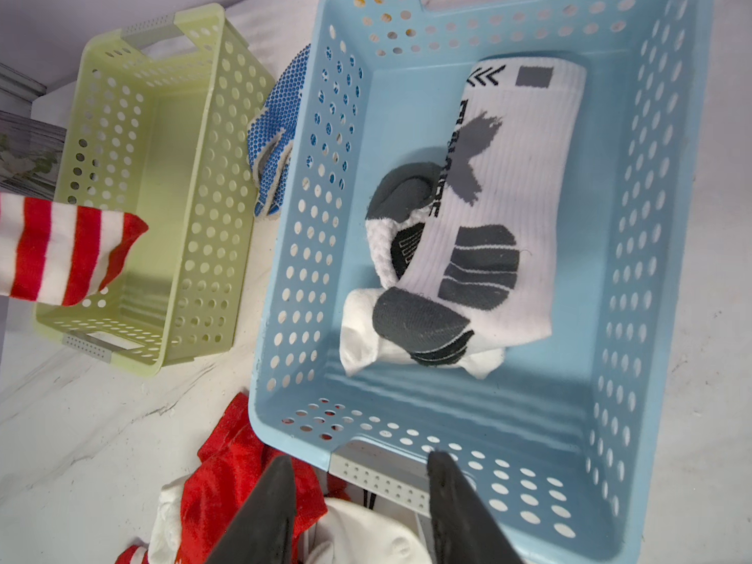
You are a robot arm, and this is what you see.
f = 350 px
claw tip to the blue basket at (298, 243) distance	172 millimeters
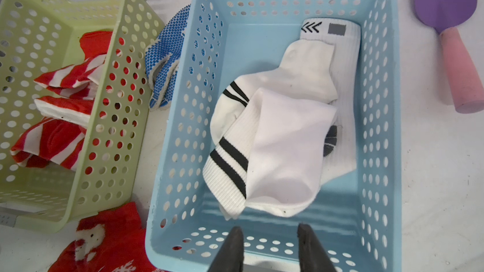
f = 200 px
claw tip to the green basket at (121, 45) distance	276 millimeters
